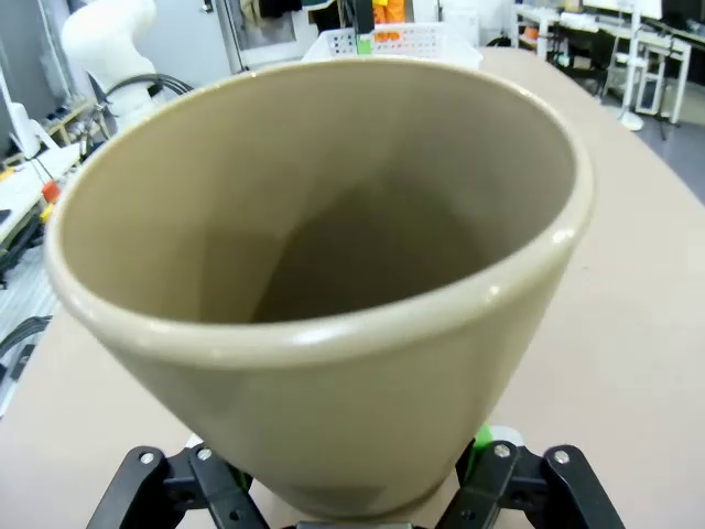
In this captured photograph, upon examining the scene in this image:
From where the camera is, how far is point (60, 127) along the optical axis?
2190 mm

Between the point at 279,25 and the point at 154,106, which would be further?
the point at 279,25

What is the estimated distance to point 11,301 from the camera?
0.54 m

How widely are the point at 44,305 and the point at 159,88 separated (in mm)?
434

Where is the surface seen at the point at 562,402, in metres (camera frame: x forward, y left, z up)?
(0.178, -0.106, -0.063)

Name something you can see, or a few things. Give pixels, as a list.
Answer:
- cup [332,364]

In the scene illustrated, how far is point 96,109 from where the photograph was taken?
0.54 m

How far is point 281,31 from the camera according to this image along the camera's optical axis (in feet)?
11.21

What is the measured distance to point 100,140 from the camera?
2709 mm

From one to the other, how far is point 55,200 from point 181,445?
72.2 centimetres

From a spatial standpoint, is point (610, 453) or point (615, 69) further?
point (615, 69)

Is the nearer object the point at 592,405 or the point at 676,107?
the point at 592,405

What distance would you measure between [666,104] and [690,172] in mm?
974

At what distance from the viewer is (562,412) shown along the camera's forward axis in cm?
17.5

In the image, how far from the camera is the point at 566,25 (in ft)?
6.33

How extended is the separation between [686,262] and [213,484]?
1.074ft

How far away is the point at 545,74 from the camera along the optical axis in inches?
21.58

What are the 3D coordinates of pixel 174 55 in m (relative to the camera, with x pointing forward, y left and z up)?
(3.414, 1.871, 2.314)
